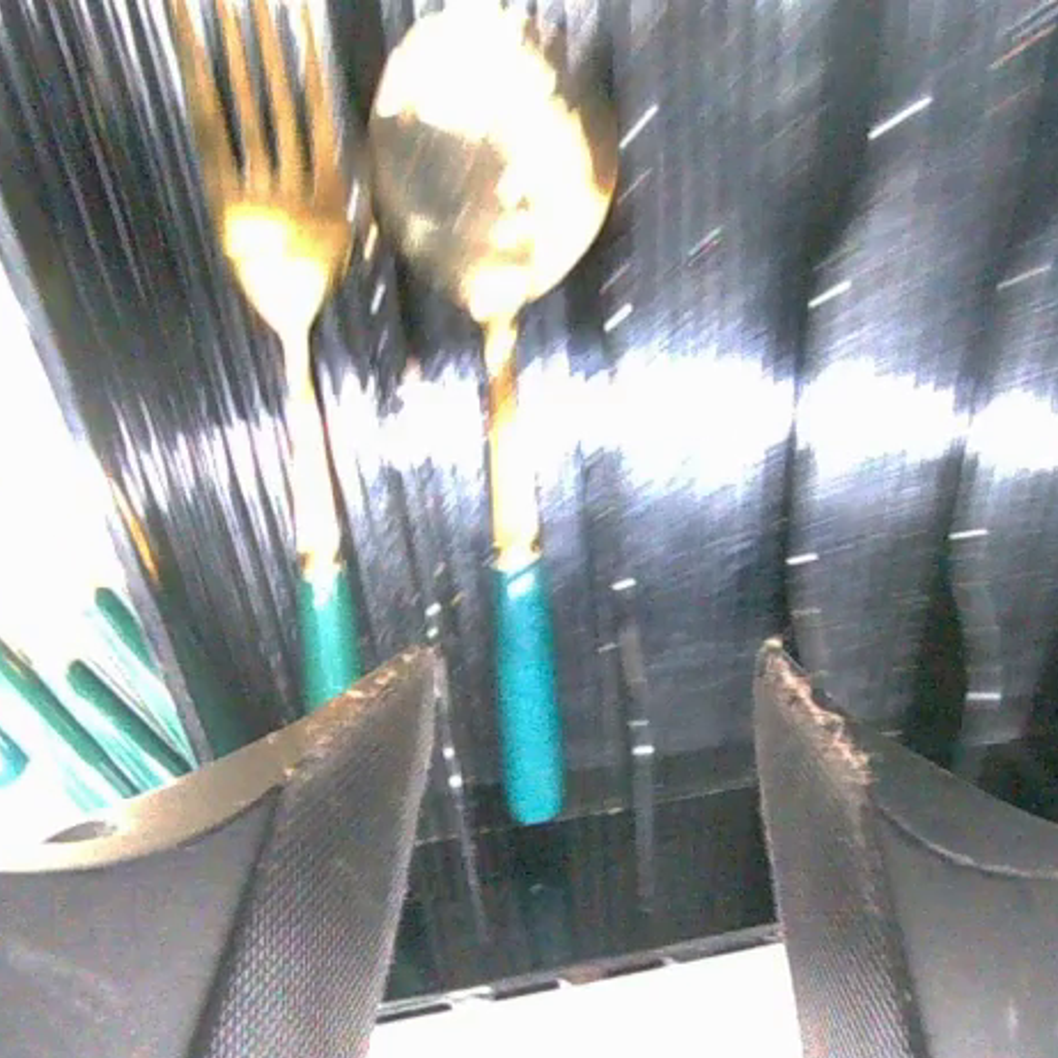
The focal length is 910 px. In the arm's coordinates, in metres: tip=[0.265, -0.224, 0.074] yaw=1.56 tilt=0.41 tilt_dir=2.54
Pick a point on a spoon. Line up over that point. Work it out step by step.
Spoon: pixel (494, 138)
Spot straight below the gripper: (539, 502)
Gap right in the image ~ -0.006 m
Gap up in the image ~ 0.075 m
Image right, in the arm's axes = (cos(yaw), sin(yaw)) = (cos(1.56), sin(1.56)) = (0.011, 1.000)
Image up, in the arm's axes = (-sin(yaw), cos(yaw)) = (-1.000, 0.011)
Move = gap right * image right + gap up * image up = -0.006 * (0.011, 1.000) + 0.075 * (-1.000, 0.011) = (-0.075, -0.005) m
Target = tip + move = (0.265, -0.224) + (-0.075, -0.005) = (0.190, -0.229) m
Length of the move = sqrt((-0.075)**2 + (-0.005)**2) = 0.075 m
Lined up already (within 0.02 m)? 0.075 >= 0.02, so no
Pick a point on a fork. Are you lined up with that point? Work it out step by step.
Fork: pixel (288, 255)
Spot straight below the gripper: (539, 502)
Gap right in the image ~ -0.042 m
Gap up in the image ~ 0.056 m
Image right, in the arm's axes = (cos(yaw), sin(yaw)) = (cos(1.56), sin(1.56)) = (0.011, 1.000)
Image up, in the arm's axes = (-sin(yaw), cos(yaw)) = (-1.000, 0.011)
Move = gap right * image right + gap up * image up = -0.042 * (0.011, 1.000) + 0.056 * (-1.000, 0.011) = (-0.056, -0.041) m
Target = tip + move = (0.265, -0.224) + (-0.056, -0.041) = (0.209, -0.265) m
Length of the move = sqrt((-0.056)**2 + (-0.041)**2) = 0.069 m
Lined up (within 0.02 m)? 0.069 >= 0.02, so no
